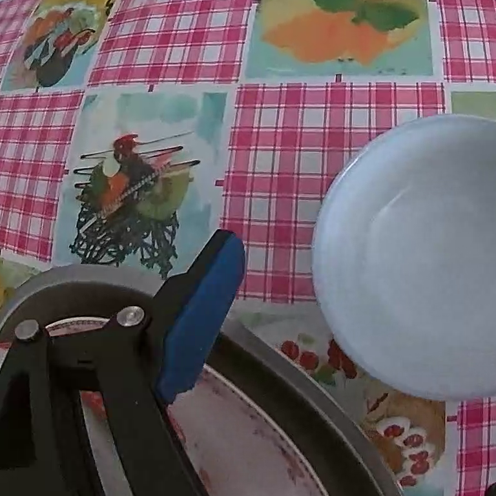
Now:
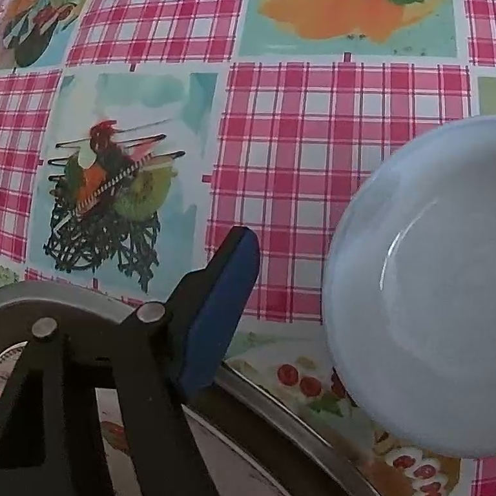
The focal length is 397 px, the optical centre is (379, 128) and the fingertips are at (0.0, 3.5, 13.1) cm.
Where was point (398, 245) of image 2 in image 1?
[381, 230]
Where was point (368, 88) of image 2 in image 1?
[356, 104]
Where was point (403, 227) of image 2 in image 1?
[378, 216]
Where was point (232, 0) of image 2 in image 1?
[237, 29]
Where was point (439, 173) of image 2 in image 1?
[405, 167]
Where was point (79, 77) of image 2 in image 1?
[101, 96]
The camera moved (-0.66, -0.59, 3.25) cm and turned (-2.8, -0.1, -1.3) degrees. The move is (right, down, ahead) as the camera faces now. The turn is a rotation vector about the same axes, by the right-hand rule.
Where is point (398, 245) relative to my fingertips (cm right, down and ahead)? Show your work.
Same point in image 1: (381, 230)
Lens distortion: small
Corrected for the turn = (381, 230) rotated by (2.8, 0.1, 1.3) degrees = (380, 210)
Disparity in y = 210 - 245 = -35 px
Pixels from centre = 210 - 128 = 82 px
Depth = (focal length * move down - pixels from centre * move ahead) / disparity = (397 * (-0.59) - 82 * 3.25) / (-35) = (-234.23 - 266.5) / (-35) = -500.73 / (-35) = 14.3 cm
Right of the camera = (x - centre x) * depth / focal length = (398 - 379) * 14.3 / 397 = 0.7 cm
Down from the camera = (y - centre y) * depth / focal length = (245 - 128) * 14.3 / 397 = 4.2 cm
From the fingertips = (right, down, depth) - fingertips = (0.7, 4.2, 14.3) - (0.0, 3.5, 13.1) = (0.7, 0.7, 1.2) cm
If I closed now, would that point be between the fingertips? maybe
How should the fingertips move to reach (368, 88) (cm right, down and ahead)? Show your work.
Same point in image 1: (356, 104)
Lens distortion: too large to triangulate
Depth: about 19.2 cm
Right of the camera = (x - centre x) * depth / focal length = (368 - 379) * 19.2 / 397 = -0.5 cm
Down from the camera = (y - centre y) * depth / focal length = (88 - 128) * 19.2 / 397 = -1.9 cm
From the fingertips = (right, down, depth) - fingertips = (-0.5, -1.9, 19.2) - (0.0, 3.5, 13.1) = (-0.5, -5.4, 6.1) cm
If I closed now, would that point be between the fingertips? no
